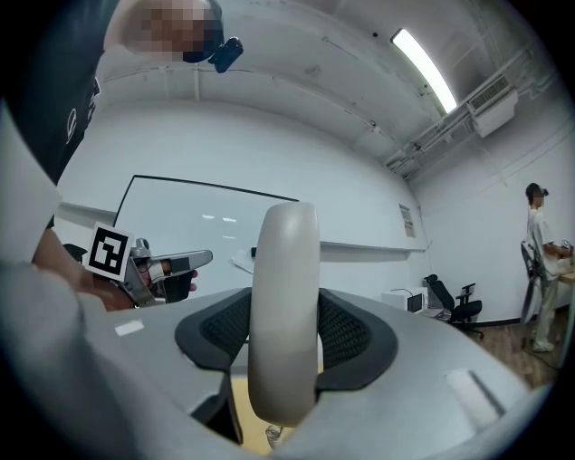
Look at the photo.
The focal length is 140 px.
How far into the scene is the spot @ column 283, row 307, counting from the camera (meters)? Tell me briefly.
Looks like 0.08m.
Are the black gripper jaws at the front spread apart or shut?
The black jaws look closed around the pale, rounded upright object between them.
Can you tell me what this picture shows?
It is a wide-angle view of a white-walled room where dark gripper jaws sit on either side of a pale upright object, with one person close by on the left and another standing in the background on the right.
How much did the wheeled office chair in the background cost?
The photo doesn't show the chair's price, so I can't tell.
